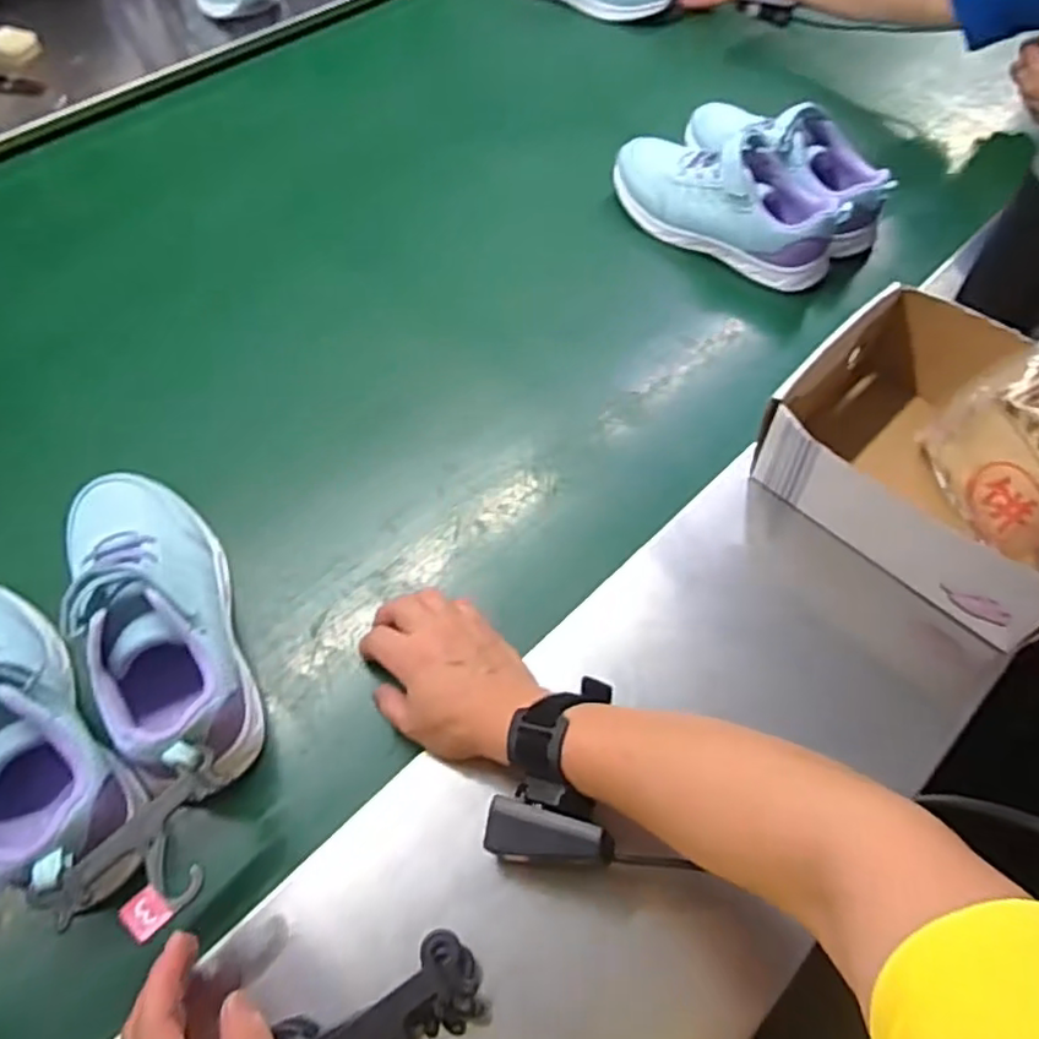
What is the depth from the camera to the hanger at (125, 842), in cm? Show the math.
Edge pixels: (34, 905), (208, 755)
True size across the view ≈ 11.9 cm
Apparent size = √((208 − 34)² + (905 − 755)²) = 230 px
Focal length ≈ 780 px
Depth = focal length × true size / apparent size = 780 × 11.9 / 230 = 40.4 cm
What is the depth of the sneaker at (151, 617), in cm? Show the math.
Edge pixels: (114, 473), (196, 800)
True size across the view ≈ 22.0 cm
Apparent size = √((196 − 114)² + (800 − 473)²) = 337 px
Depth = focal length × true size / apparent size = 780 × 22.0 / 337 = 50.9 cm
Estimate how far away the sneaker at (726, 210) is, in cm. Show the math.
Edge pixels: (621, 147), (832, 239)
True size across the view ≈ 22.3 cm
Apparent size = √((832 − 621)² + (239 − 147)²) = 230 px
Depth = focal length × true size / apparent size = 780 × 22.3 / 230 = 75.6 cm
